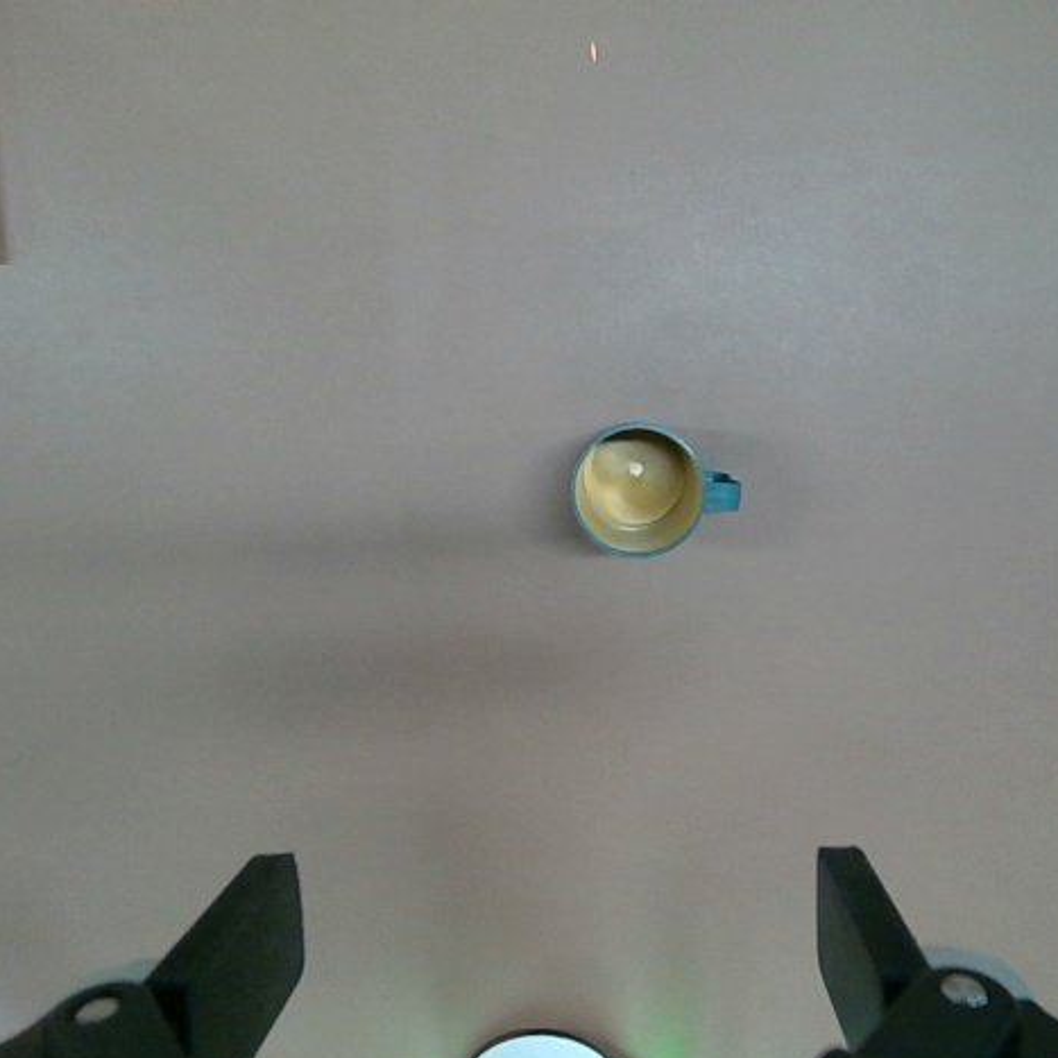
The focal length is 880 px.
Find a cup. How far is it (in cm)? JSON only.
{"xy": [644, 488], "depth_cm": 62.4}
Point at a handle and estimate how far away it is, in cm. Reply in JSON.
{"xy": [719, 488], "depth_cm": 60.6}
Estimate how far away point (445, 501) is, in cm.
63.6
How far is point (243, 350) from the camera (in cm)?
61.7
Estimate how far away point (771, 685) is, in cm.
65.7
